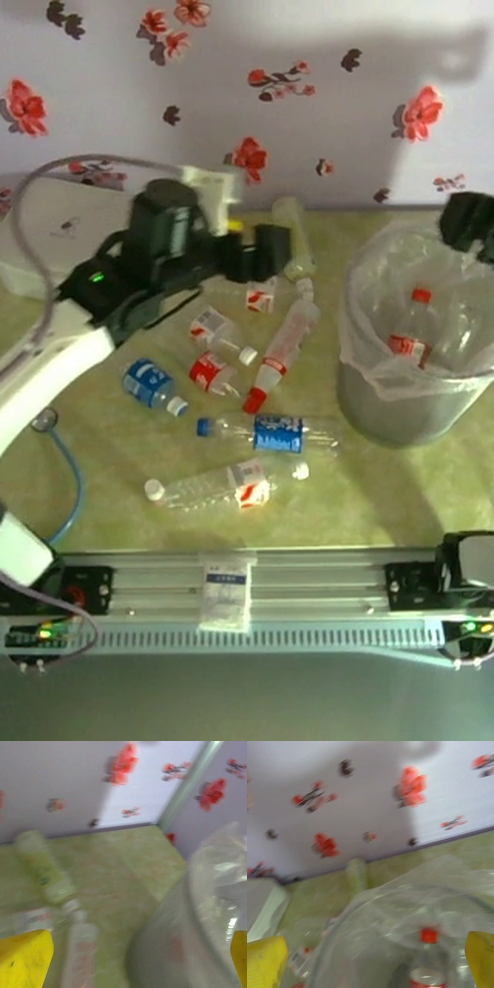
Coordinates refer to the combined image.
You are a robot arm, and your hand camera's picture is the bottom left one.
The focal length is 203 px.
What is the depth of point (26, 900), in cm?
43.4
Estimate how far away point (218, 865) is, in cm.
31.7
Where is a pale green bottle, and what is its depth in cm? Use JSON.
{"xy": [43, 872], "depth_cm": 43.5}
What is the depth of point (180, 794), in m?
0.747
